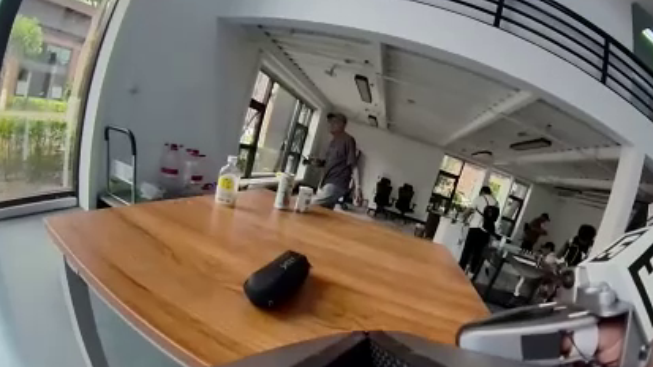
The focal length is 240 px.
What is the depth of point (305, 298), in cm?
40.1
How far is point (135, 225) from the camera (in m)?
0.427
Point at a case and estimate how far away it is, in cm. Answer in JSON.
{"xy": [275, 280], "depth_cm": 36.6}
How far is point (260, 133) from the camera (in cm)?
418.6
